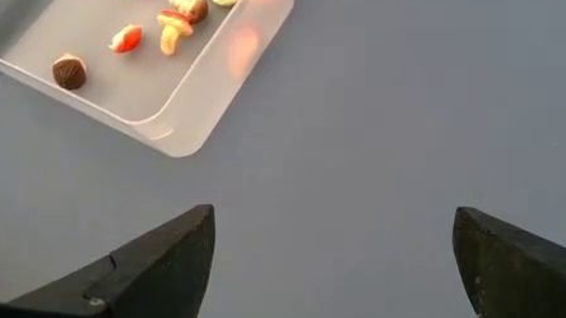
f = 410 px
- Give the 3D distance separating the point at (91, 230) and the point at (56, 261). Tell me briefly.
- The Euclidean distance from the point at (91, 230) to the point at (56, 261) measures 3.0 centimeters.
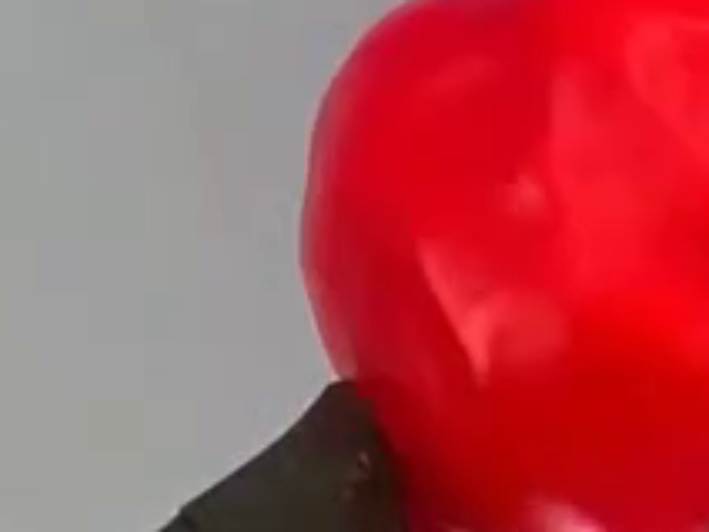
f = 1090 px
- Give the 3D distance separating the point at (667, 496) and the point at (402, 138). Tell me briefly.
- The Euclidean distance from the point at (667, 496) to the point at (402, 138) measures 3.7 centimeters.
